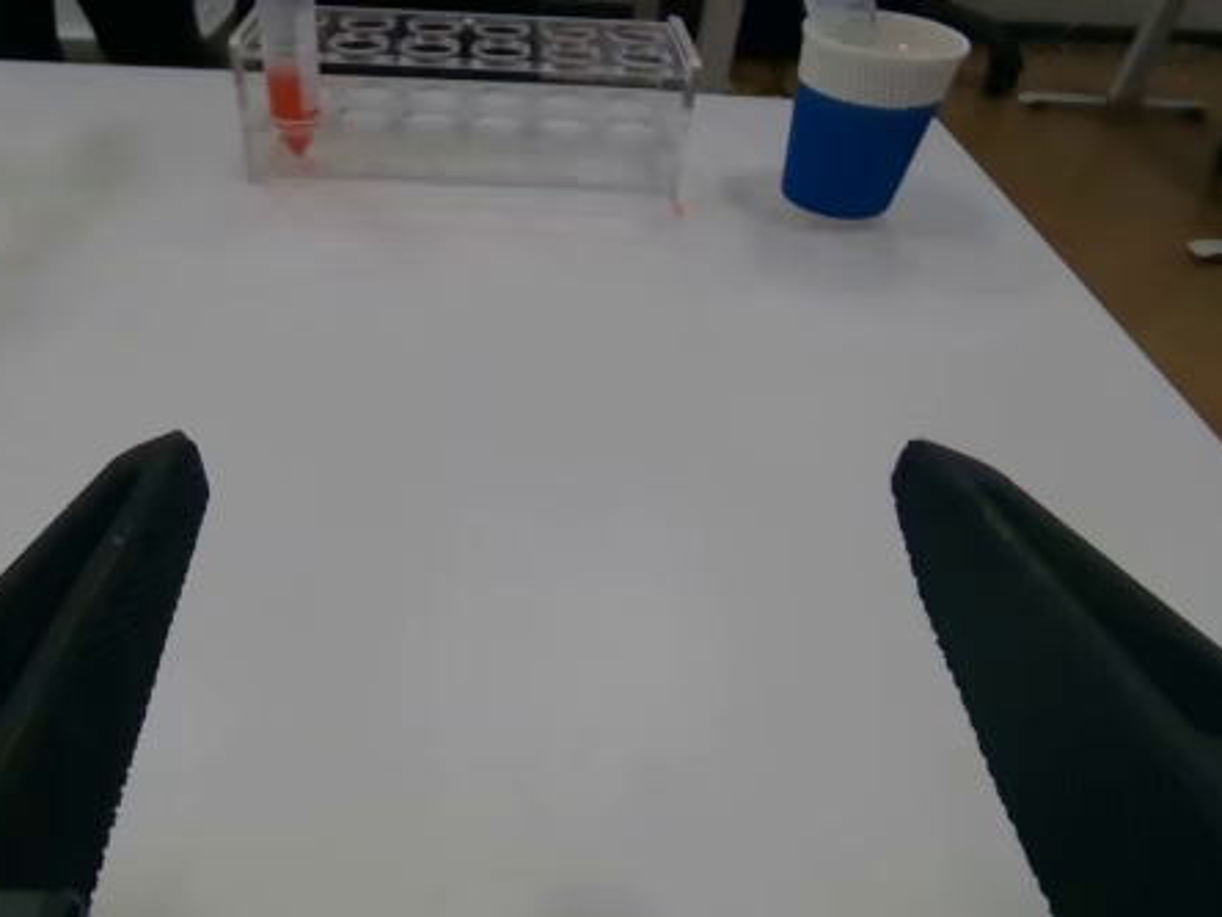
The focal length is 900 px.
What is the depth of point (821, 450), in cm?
34.8
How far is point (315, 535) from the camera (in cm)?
30.6
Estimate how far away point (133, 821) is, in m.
0.23
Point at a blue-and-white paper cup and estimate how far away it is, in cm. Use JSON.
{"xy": [871, 86], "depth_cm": 42.2}
